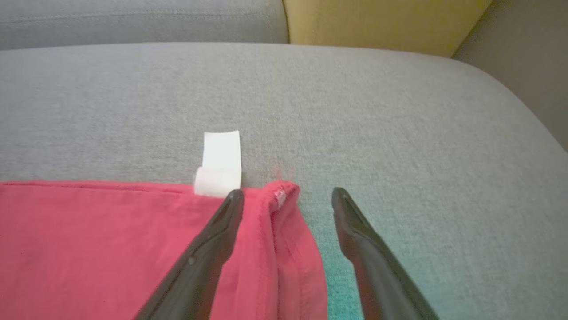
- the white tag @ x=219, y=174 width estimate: 0.025 m
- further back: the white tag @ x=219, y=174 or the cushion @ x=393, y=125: The cushion
